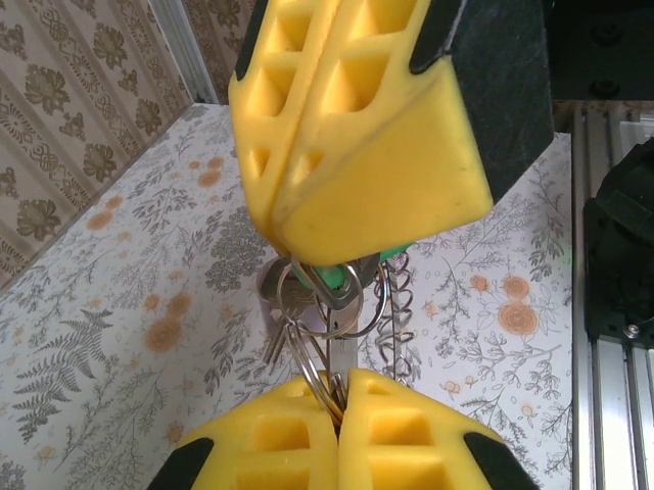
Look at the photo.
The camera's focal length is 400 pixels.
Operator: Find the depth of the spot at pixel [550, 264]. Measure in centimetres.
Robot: 45.8
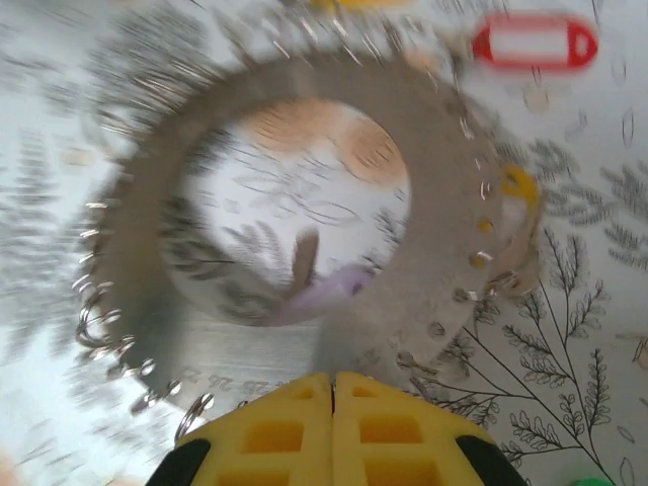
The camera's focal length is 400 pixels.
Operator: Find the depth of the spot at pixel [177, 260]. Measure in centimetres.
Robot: 15.3
